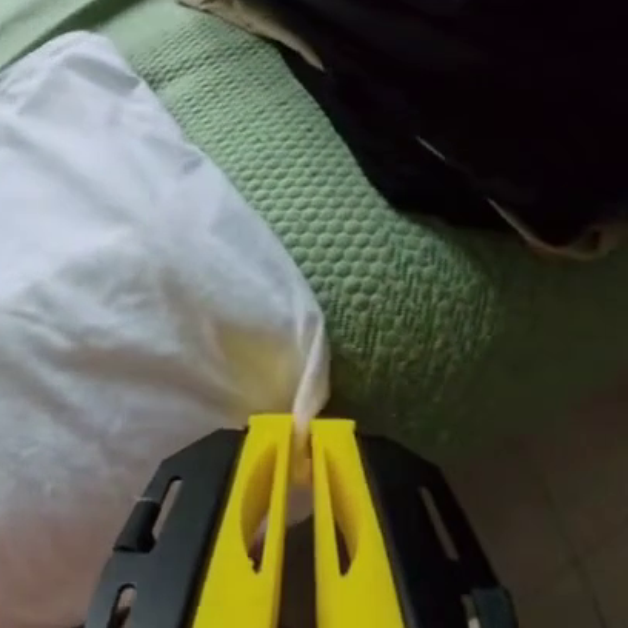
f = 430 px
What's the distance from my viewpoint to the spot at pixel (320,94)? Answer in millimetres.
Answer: Approximately 248 millimetres.
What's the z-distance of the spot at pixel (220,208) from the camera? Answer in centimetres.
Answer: Estimated at 20.2 centimetres.
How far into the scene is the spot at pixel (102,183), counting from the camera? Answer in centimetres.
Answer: Its depth is about 22.1 centimetres.
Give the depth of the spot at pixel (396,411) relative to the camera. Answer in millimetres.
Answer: That's 209 millimetres.
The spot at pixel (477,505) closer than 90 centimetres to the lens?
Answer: Yes
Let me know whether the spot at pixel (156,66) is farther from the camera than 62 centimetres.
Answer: No
